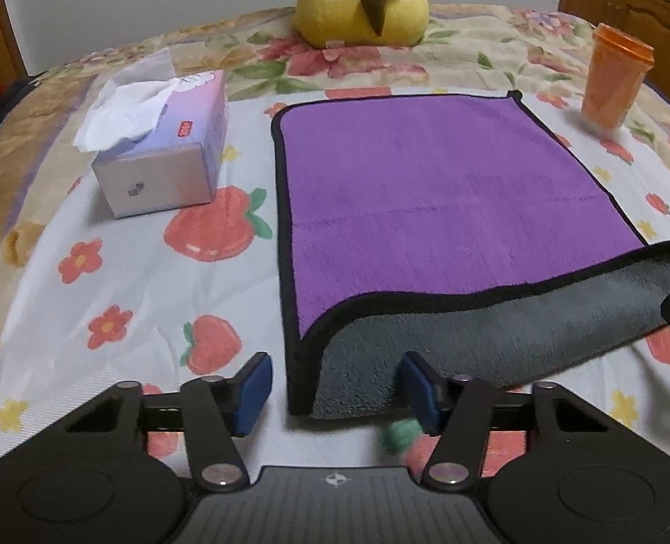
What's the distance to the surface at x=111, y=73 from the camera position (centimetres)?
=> Roughly 54.5 centimetres.
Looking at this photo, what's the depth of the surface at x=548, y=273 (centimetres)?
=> Approximately 22.7 centimetres.
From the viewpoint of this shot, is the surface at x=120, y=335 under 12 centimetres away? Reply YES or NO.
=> NO
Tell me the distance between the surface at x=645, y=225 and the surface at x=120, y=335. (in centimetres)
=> About 42.5 centimetres apart.
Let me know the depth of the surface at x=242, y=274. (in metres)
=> It's 0.235 metres away.
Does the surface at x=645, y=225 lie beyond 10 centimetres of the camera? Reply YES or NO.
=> YES
